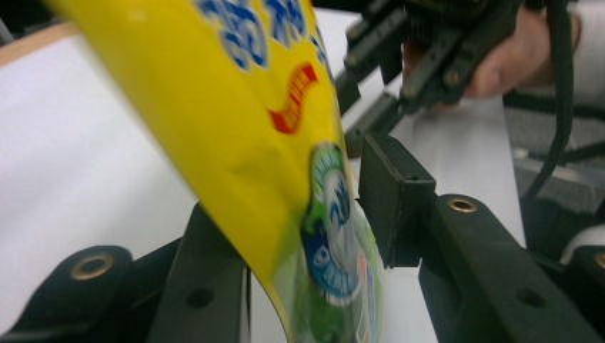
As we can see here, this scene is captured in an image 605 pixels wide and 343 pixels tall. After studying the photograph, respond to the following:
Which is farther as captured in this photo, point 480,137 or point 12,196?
point 480,137

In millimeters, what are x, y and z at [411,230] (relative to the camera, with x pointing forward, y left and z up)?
(84, -29, -16)

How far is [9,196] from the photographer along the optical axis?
0.690ft

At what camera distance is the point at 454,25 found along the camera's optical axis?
0.561 ft

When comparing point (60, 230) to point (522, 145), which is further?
point (522, 145)

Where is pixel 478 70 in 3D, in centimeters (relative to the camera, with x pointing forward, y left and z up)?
(16.5, -9.5, 5.4)

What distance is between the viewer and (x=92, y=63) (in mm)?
341

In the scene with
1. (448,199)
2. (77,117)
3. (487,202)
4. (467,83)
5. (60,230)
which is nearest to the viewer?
(448,199)

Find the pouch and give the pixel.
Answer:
(286, 143)

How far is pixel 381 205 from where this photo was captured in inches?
3.53

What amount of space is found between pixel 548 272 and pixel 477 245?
0.69 inches

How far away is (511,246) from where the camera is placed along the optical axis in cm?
6.3

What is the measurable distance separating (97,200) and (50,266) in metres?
0.05

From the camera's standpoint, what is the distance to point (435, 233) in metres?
0.07

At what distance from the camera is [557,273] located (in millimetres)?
63

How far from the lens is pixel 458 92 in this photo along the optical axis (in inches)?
6.51

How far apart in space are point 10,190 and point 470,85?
0.30 metres

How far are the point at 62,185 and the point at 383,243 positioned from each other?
9.20 inches
